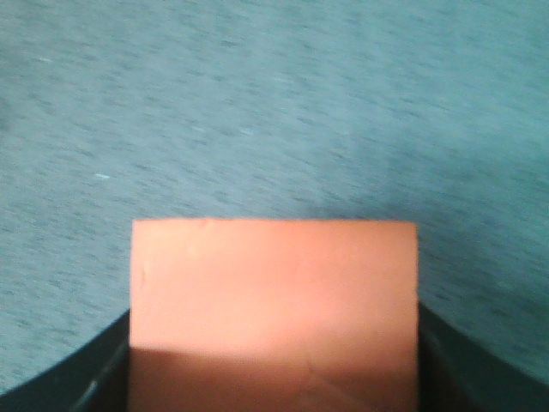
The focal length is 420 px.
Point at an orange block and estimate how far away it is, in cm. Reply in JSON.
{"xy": [258, 315], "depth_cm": 8.2}
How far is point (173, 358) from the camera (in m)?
0.081
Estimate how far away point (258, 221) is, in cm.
8.8
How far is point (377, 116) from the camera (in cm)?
23.3
